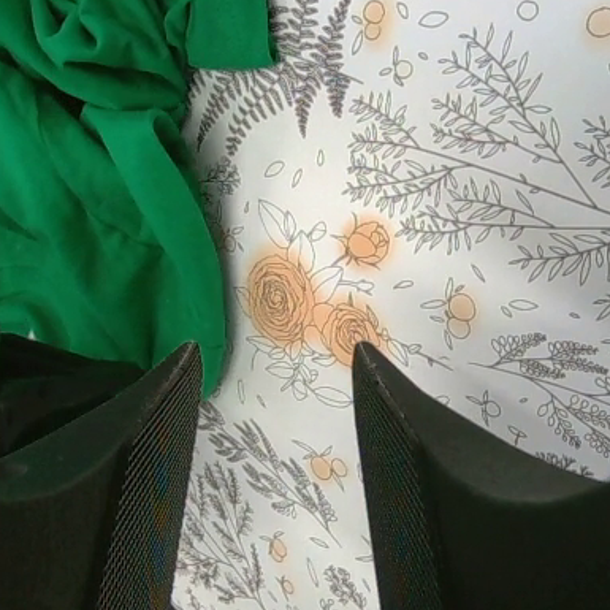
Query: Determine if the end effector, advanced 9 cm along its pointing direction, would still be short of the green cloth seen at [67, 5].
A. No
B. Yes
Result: B
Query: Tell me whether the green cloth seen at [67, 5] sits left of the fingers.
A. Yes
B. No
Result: A
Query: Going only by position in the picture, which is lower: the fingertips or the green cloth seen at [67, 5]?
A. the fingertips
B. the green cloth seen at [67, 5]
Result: A
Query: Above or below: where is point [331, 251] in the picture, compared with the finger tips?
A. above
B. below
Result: A
